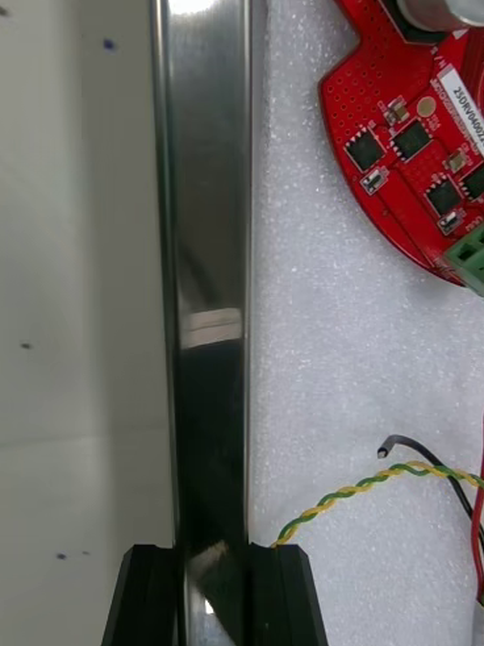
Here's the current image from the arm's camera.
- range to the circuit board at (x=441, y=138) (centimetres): 14
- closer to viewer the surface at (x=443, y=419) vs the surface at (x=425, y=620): surface at (x=443, y=419)
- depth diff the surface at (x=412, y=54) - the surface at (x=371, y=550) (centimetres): -6
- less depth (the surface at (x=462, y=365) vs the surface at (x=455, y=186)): surface at (x=455, y=186)
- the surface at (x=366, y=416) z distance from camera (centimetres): 17
